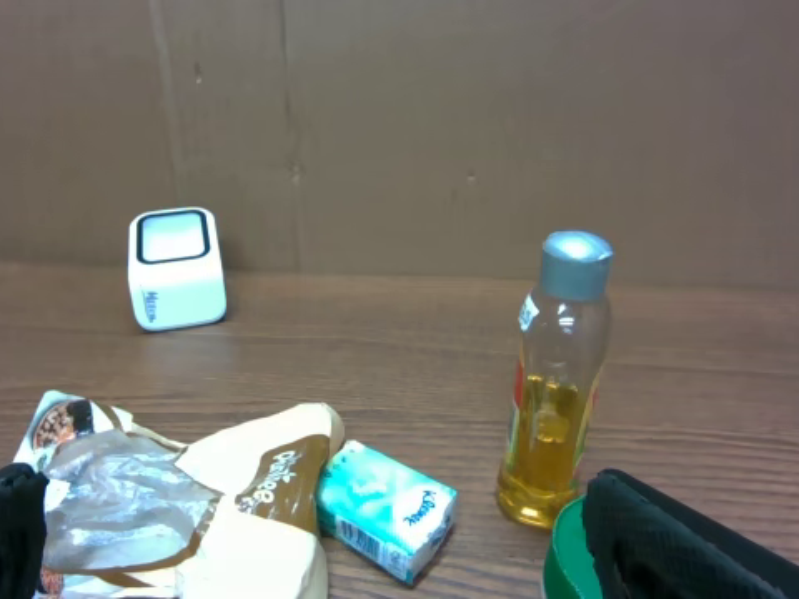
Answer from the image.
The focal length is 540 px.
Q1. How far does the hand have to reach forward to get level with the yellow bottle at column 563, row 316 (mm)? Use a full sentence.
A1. The forward offset of the yellow bottle at column 563, row 316 from the gripper's fingertips along the gripper's pointing direction is 163mm.

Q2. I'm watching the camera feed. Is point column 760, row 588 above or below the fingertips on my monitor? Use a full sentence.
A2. In the photo, point column 760, row 588 is below the fingertips.

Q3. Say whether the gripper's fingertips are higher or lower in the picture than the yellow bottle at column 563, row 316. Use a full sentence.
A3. The gripper's fingertips are lower in the picture.

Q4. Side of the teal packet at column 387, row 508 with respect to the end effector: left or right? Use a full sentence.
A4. Relative to my fingers, the teal packet at column 387, row 508 is on my right.

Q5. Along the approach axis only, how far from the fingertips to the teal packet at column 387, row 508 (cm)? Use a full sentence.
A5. Counting only the direction the gripper points, the teal packet at column 387, row 508 is ahead of the jaw tips by 14.7cm.

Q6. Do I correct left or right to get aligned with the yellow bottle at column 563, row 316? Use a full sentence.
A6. Relative to my fingers, the yellow bottle at column 563, row 316 is on my right.

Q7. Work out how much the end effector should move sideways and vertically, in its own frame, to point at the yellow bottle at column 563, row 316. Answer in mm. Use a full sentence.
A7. In the tool frame, pointing the fingers straight at the yellow bottle at column 563, row 316 calls for a shift of 113mm right and 46mm down.

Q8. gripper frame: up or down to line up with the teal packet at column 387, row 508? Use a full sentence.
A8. In the gripper's frame, pointing straight at the teal packet at column 387, row 508 requires the gripper to move down.

